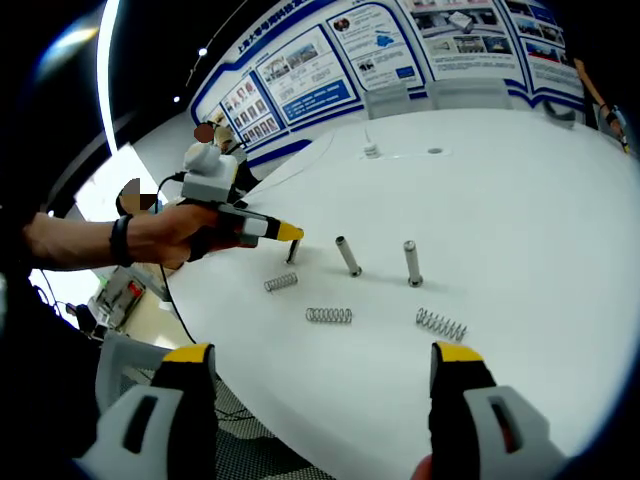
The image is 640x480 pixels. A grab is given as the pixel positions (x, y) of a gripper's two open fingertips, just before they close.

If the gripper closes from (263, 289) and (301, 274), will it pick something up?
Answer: Yes

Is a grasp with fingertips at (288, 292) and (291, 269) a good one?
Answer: Yes

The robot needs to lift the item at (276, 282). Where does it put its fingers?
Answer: [[262, 289], [302, 275]]

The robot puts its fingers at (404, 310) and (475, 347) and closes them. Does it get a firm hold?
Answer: Yes

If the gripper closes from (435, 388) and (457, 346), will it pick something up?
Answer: No

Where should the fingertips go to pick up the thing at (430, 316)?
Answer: [[409, 309], [474, 340]]

